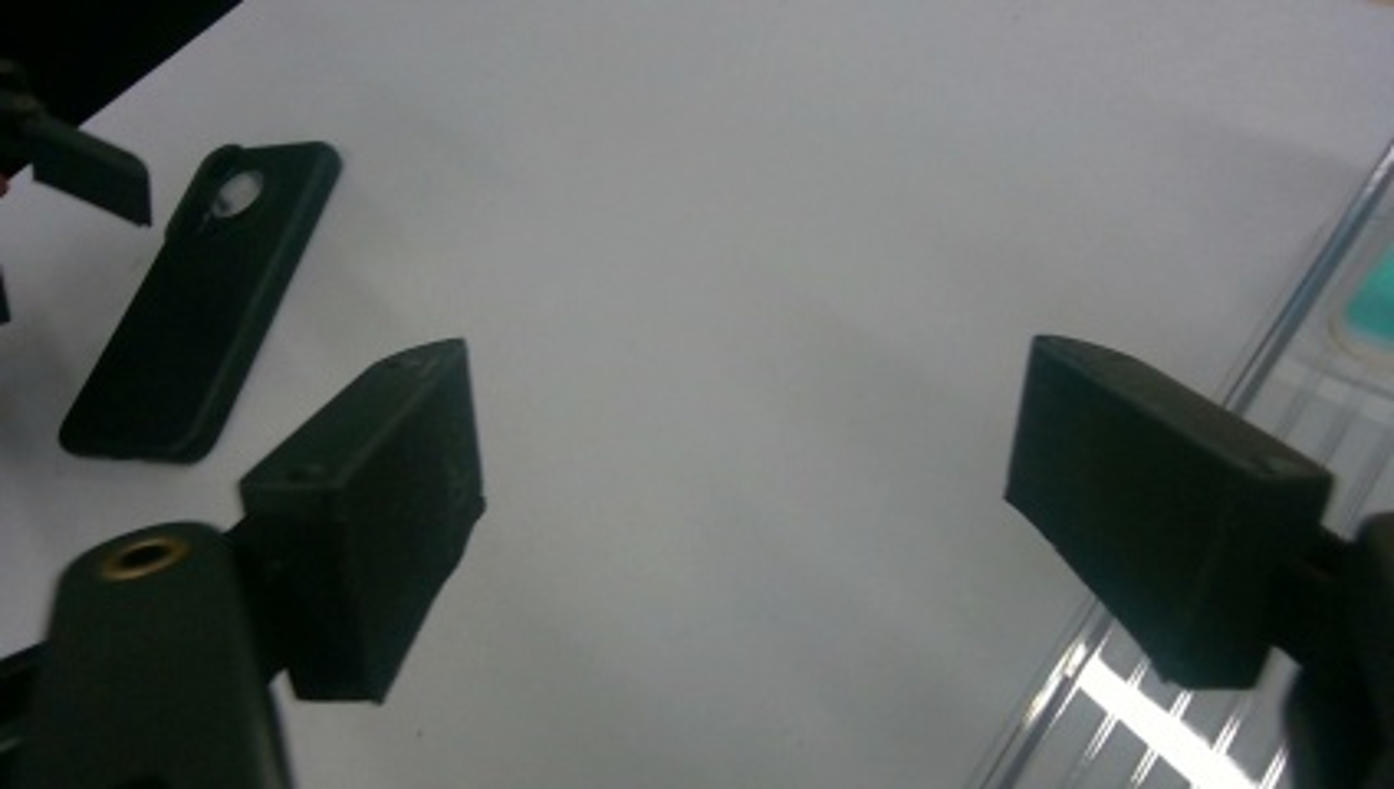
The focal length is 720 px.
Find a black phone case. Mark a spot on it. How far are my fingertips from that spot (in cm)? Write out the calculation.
Where the fingertips would meet: at (752, 435), depth ~ 11.2 cm
Black phone case: at (156, 399), depth ~ 28.8 cm
Forward = object depth - fingertip depth = 28.8 - 11.2 = 17.6 cm
Right of the fingertips ~ -22.8 cm
Down from the fingertips ~ -0.4 cm
Straight-line distance = sqrt(forward**2 + right**2 + down**2) = sqrt(17.6**2 + (-22.8)**2 + (-0.4)**2) = 28.8 cm
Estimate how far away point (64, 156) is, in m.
0.24
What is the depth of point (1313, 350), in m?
0.19
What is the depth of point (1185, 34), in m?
0.25
